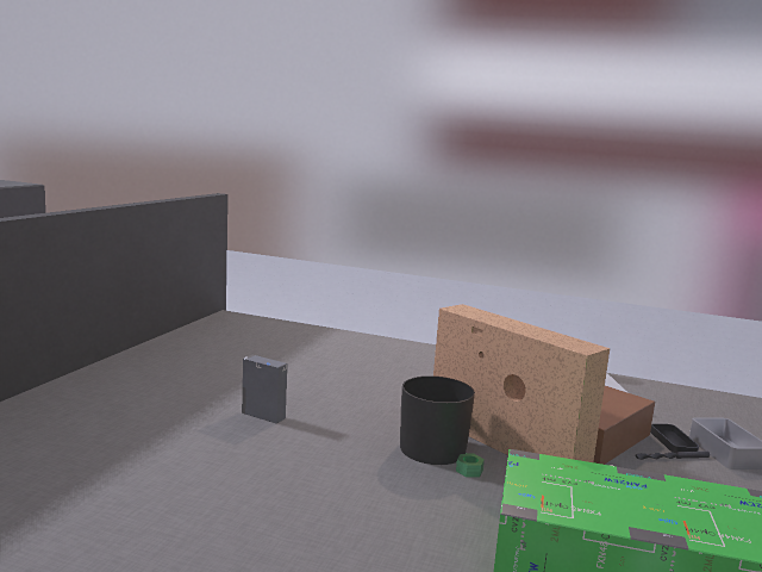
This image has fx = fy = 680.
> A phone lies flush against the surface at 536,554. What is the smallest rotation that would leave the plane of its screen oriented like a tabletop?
90 degrees
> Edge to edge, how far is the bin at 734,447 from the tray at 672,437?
10mm
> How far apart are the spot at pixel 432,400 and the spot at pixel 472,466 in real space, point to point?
107mm
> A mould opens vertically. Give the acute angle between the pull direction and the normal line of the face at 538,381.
90 degrees
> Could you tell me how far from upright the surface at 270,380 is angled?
0 degrees
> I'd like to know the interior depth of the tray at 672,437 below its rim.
8mm
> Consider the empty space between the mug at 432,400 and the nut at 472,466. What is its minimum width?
6mm
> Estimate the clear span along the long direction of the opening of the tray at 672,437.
61mm
